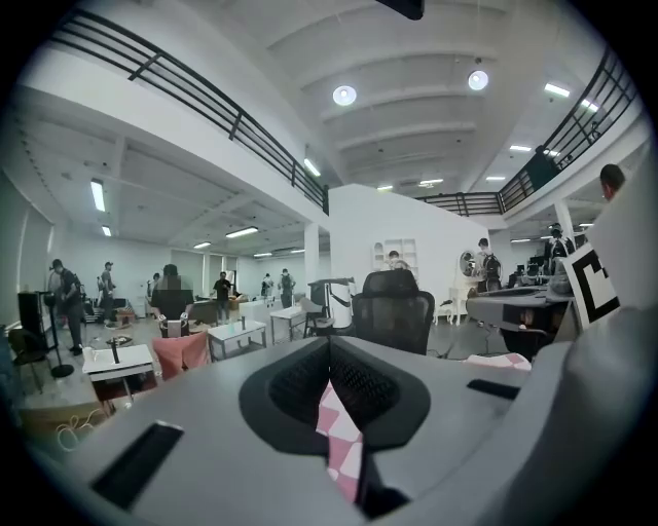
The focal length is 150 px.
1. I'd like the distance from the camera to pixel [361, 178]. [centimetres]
773 centimetres
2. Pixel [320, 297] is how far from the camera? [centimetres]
276 centimetres
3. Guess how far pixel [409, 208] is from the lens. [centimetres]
358 centimetres
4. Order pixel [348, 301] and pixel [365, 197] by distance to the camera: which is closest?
Pixel [348, 301]
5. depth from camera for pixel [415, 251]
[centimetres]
337 centimetres
